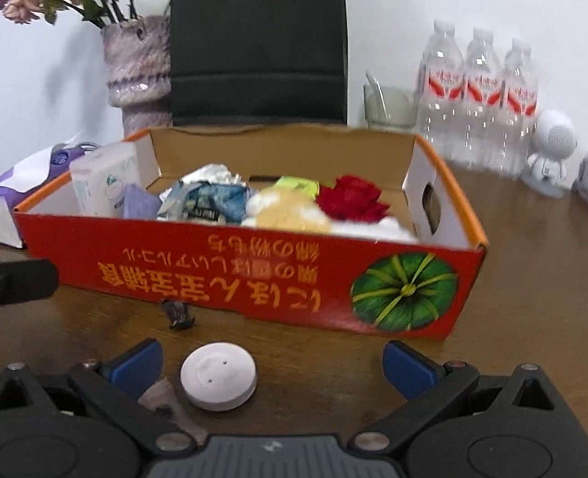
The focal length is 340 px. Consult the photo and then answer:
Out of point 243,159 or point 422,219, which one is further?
point 243,159

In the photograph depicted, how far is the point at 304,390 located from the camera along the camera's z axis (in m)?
0.164

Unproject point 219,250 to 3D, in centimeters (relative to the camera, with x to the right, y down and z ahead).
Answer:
(-3.9, 0.6, 17.7)

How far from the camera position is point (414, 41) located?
1.426 feet

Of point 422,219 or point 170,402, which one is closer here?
point 170,402

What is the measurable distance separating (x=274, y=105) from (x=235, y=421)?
1.293 feet

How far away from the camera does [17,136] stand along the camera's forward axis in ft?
2.338

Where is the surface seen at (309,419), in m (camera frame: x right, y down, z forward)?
(0.008, 0.088, 0.150)

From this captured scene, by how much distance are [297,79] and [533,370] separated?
0.418m

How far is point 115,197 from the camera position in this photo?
0.867 ft

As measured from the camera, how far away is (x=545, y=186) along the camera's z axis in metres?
0.423

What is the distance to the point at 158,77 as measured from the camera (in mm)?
462

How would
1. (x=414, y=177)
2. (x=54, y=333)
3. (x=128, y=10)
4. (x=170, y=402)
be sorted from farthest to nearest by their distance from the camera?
(x=128, y=10) → (x=414, y=177) → (x=54, y=333) → (x=170, y=402)

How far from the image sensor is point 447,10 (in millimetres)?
390

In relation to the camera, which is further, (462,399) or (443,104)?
(443,104)

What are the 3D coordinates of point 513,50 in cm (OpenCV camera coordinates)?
(33.5, -29.0, 37.2)

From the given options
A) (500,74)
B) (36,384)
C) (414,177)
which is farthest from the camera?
(500,74)

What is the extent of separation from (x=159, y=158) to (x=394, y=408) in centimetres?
38.5

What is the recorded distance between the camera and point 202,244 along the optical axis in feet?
0.581

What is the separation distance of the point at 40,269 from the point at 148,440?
11.9 cm

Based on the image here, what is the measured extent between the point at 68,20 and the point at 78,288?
0.699 metres

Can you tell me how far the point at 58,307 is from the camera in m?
0.210

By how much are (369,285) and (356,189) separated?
9.5 centimetres
